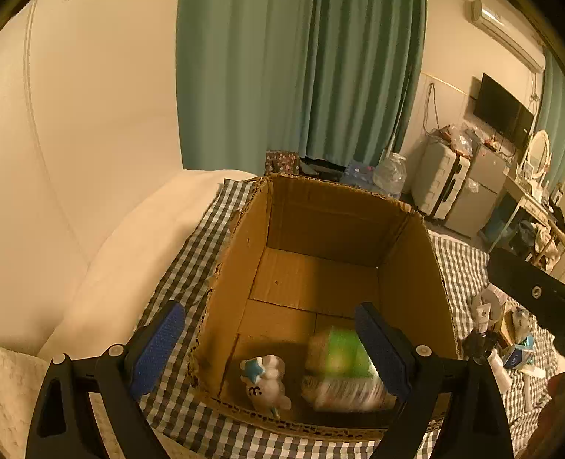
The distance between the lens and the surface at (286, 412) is 0.20 metres.
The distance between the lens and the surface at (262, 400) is 0.19 metres.
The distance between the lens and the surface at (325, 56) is 1.44 metres.
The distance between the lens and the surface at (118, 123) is 0.29 metres.
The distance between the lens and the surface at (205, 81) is 0.55 metres.
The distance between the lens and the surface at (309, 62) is 1.47 metres.
